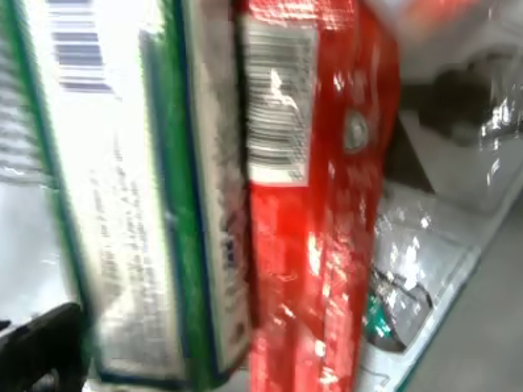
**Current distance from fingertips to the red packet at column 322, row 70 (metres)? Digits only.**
0.056

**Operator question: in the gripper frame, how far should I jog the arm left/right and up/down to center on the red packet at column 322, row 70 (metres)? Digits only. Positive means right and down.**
[0.003, -0.055]

